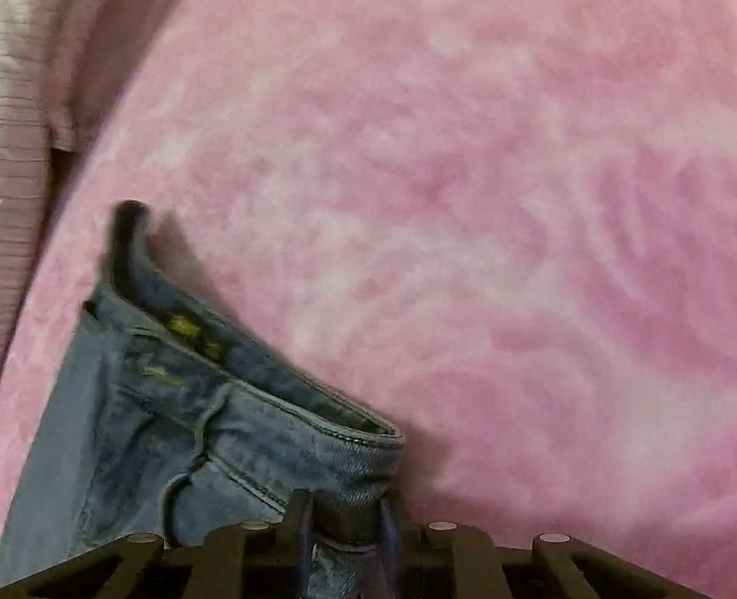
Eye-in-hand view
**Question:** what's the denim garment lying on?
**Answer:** it's lying on the pink patterned fabric.

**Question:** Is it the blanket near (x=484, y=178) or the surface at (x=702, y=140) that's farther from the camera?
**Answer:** blanket near (x=484, y=178)

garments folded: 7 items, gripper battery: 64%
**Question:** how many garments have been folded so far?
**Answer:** 7 items have been folded so far.

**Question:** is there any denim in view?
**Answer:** yes, there's a denim garment in view.

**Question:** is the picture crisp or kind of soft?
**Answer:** it's kind of soft and a bit blurry, without much fine detail.

